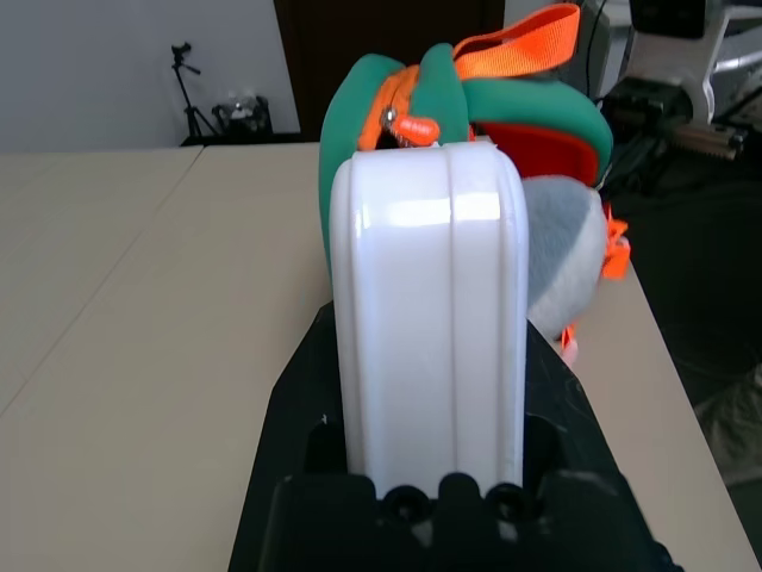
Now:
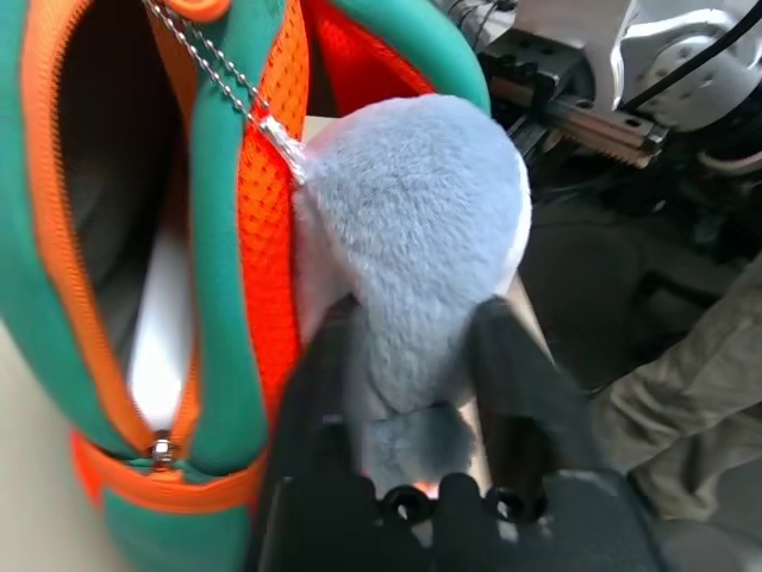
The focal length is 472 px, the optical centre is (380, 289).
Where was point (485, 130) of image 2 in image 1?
[585, 190]
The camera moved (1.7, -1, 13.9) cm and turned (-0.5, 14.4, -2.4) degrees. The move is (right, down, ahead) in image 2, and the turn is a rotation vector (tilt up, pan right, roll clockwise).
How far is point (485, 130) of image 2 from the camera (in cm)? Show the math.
Same point in image 1: (585, 190)
Lens distortion: small
With the camera's turn undone = (585, 190) rotated by (0.5, -14.4, 2.4) degrees = (459, 199)
Disparity in y = 199 − 130 = 69 px
Pixels from centre = 199 − 289 = -90 px
Depth = (focal length × move down − pixels from centre × move ahead) / disparity = (472 × (-1) − (-90) × 13.9) / 69 = (-472 − (-1251)) / 69 = 779 / 69 = 11.3 cm
